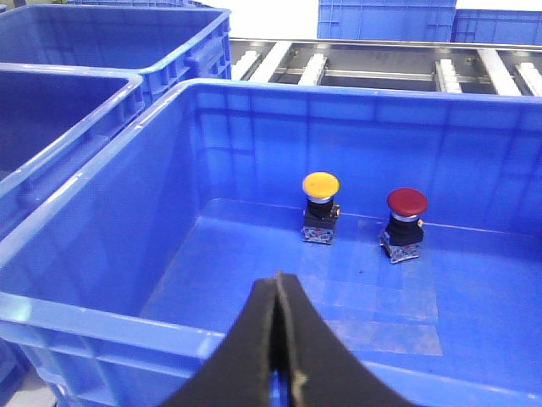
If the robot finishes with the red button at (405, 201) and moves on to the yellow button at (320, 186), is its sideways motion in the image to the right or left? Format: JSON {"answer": "left"}
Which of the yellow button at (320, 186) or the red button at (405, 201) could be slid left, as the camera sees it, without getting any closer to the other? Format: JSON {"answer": "the yellow button"}
